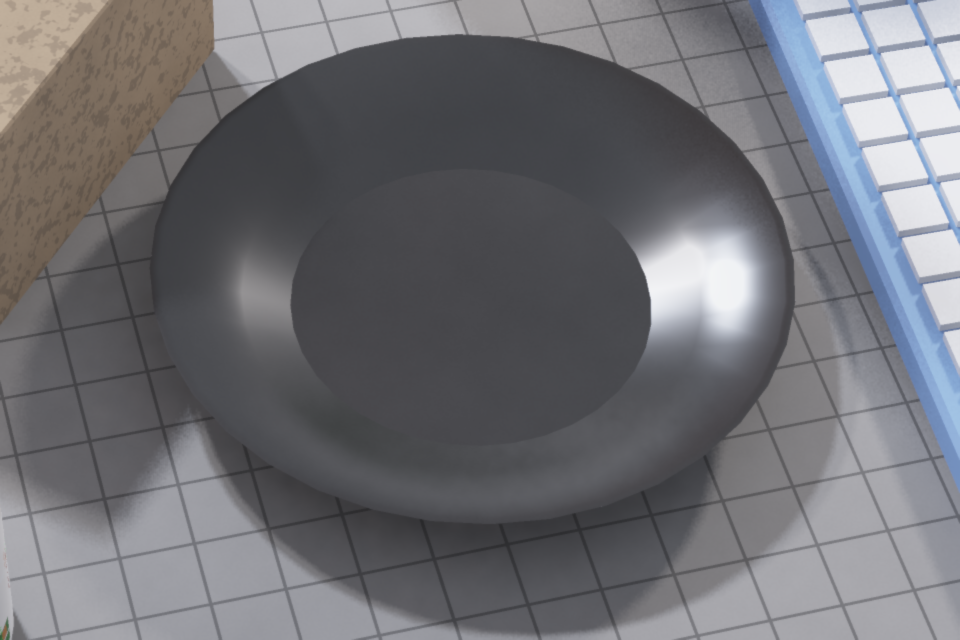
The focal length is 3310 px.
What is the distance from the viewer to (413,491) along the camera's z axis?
933mm

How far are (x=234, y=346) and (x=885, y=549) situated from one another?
0.198 m

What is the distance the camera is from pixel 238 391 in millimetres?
955

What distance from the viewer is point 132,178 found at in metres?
1.028

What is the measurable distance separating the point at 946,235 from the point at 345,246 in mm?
183

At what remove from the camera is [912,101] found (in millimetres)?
1039

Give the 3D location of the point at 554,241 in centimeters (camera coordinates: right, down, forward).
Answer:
(2.3, -2.4, 101.3)

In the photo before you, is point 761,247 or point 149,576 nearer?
point 149,576

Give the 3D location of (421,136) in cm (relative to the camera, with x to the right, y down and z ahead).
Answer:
(-1.8, -5.7, 103.3)

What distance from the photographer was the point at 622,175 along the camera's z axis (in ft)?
3.361

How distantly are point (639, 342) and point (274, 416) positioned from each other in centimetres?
11.5

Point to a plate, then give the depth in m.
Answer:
[472, 279], 1.002 m

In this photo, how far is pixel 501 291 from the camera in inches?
39.35

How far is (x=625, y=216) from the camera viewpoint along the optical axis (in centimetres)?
101.8

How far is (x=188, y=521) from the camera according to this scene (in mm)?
945

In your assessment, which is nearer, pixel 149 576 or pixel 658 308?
pixel 149 576

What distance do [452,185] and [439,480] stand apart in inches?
4.80
